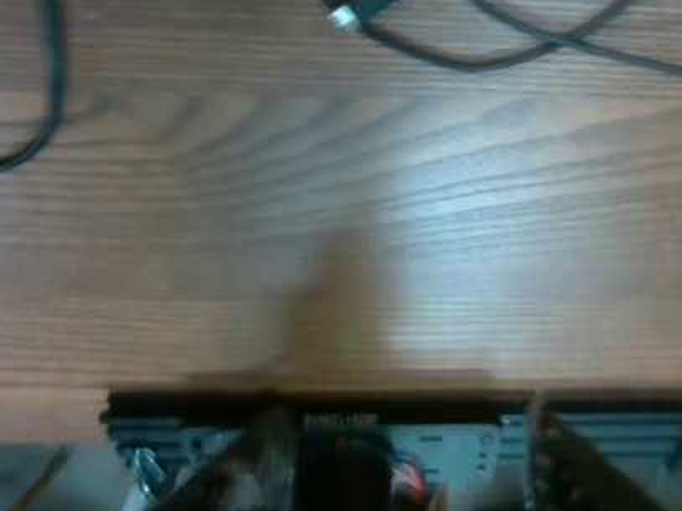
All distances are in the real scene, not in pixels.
Q: Based on this photo, what's the distance between the point at (190, 299) and the point at (622, 381)?
A: roughly 272 mm
Q: I'm wondering how far the point at (441, 223) is from the point at (662, 67).
A: roughly 119 mm
Q: Camera-to-point at (305, 505) range?
A: roughly 300 mm
Q: distance camera the point at (317, 205)
A: roughly 265 mm
Q: Please verify whether the lens is less than 100 mm from the point at (662, 67). Yes or no?
A: no
